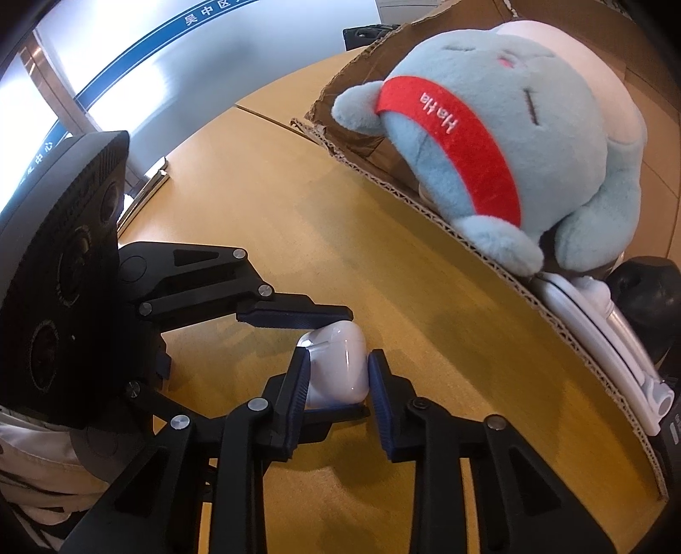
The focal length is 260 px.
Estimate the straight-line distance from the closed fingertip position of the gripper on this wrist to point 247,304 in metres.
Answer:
0.054

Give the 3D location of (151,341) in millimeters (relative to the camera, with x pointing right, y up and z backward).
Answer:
(-90, -28, -101)

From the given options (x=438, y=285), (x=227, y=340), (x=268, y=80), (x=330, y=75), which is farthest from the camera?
(x=268, y=80)

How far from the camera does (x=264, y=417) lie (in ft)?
0.240

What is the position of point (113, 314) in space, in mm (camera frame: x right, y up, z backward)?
(-114, -16, -96)

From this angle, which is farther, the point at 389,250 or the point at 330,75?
the point at 330,75

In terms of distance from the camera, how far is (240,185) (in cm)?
26.3

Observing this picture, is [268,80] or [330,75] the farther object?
[268,80]

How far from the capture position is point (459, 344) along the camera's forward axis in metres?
0.130

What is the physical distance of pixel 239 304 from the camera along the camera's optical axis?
0.424ft

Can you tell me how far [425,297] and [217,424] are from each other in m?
0.127

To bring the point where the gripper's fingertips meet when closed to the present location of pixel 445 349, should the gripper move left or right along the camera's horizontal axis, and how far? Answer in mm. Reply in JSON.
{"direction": "right", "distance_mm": 57}

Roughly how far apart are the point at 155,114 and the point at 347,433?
1499mm

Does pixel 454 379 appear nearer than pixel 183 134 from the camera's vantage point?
Yes

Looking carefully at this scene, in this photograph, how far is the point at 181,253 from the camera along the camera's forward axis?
133 mm

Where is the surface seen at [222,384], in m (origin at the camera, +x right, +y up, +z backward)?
(-0.079, -0.069, -0.157)

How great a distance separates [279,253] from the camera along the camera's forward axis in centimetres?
19.5

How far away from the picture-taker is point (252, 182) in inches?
10.11

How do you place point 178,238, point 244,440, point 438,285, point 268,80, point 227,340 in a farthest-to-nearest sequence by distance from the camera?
point 268,80 → point 178,238 → point 227,340 → point 438,285 → point 244,440

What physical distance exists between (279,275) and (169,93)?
135.5 centimetres

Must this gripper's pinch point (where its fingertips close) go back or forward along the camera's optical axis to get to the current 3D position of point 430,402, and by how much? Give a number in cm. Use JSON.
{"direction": "back", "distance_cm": 5.2}

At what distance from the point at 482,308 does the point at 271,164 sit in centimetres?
25.1

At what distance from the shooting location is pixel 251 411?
0.074m

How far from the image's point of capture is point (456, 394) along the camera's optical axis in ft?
0.383

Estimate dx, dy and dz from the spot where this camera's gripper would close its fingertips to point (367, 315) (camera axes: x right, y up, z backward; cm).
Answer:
(1.6, 1.7, -2.3)

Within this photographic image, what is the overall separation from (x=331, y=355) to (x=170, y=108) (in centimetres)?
145.1

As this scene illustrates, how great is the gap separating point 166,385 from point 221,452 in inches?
6.52
